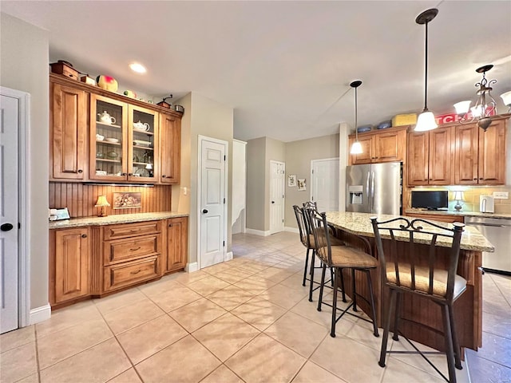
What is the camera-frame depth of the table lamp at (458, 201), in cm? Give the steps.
Edge pixels: (458, 190), (458, 211)
Physical span parallel to the image plane ~ 37.7 cm
Span in the image = 211 - 190 = 21 px
Focal length ~ 210 px
Depth = focal length * physical span / span in the image = 210 * 37.7 / 21 = 377.0 cm
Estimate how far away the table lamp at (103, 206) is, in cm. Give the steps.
Edge pixels: (102, 195), (102, 217)
Physical span parallel to the image plane ~ 28.0 cm
Span in the image = 217 - 195 = 22 px
Depth = focal length * physical span / span in the image = 210 * 28.0 / 22 = 267.3 cm
